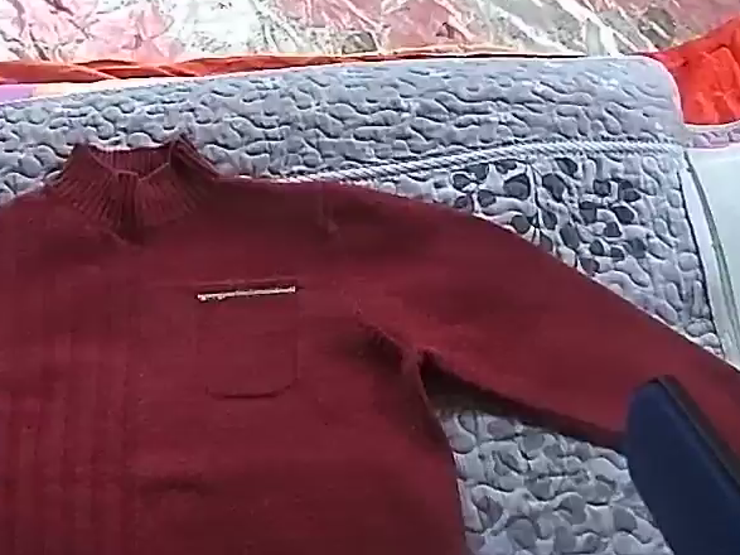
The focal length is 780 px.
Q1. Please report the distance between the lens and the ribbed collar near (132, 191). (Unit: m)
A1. Estimated at 0.710 meters.

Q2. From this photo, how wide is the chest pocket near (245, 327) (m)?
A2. Maybe 0.088 meters.

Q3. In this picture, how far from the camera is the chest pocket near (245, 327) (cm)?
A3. The camera is 63.8 centimeters from the chest pocket near (245, 327).

